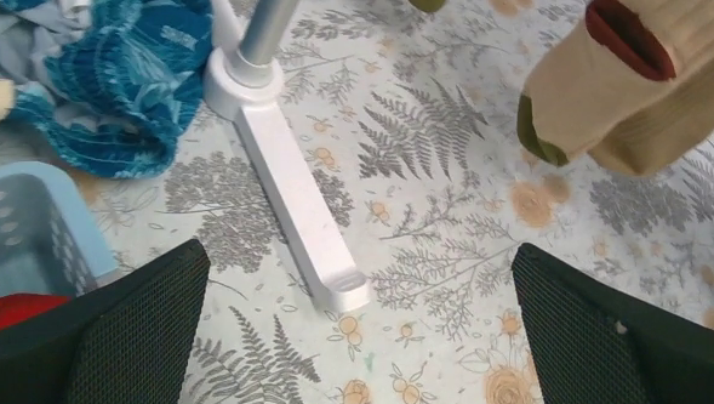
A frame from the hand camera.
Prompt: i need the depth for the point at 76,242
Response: 23.0 centimeters

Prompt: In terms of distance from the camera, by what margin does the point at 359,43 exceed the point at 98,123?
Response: 13.5 centimeters

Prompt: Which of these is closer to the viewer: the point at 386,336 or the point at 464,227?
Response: the point at 386,336

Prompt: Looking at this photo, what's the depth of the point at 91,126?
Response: 34.0 centimeters

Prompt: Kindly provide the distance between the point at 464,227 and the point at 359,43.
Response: 19.4 centimeters

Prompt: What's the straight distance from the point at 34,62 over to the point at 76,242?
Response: 15.6 centimeters

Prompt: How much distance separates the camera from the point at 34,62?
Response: 31.9 centimeters

